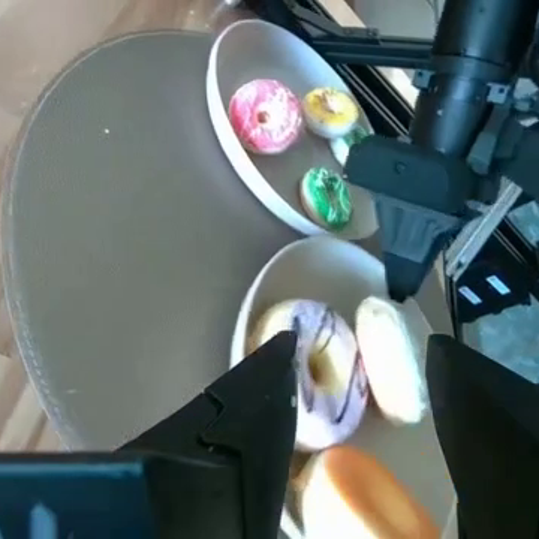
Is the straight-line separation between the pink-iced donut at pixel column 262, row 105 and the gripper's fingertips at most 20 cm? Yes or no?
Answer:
no
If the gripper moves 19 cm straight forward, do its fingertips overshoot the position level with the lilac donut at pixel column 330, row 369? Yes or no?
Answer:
yes
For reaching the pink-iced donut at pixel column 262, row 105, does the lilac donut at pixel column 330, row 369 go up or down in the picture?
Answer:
up
